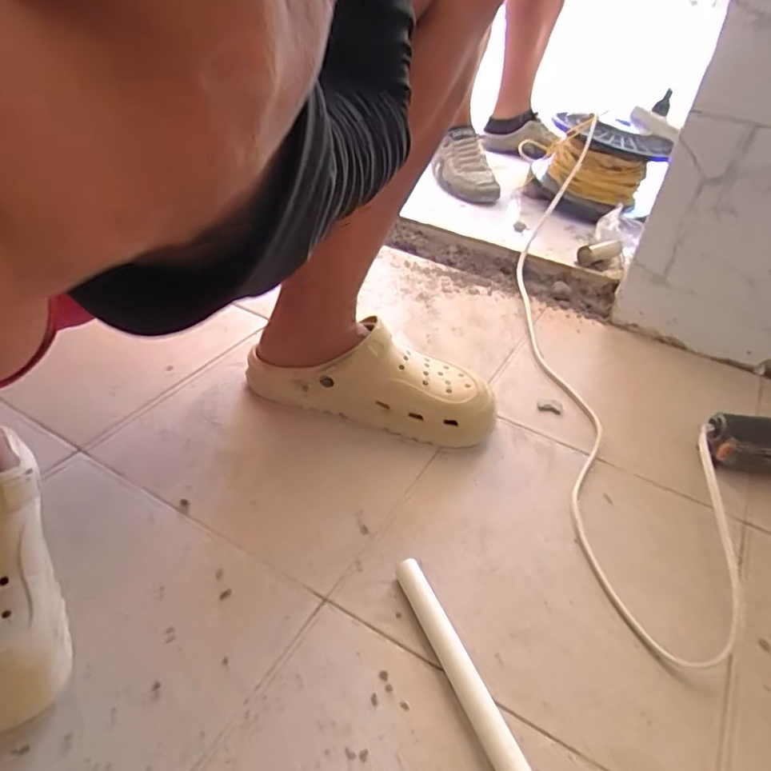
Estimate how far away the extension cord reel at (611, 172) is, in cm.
104.6
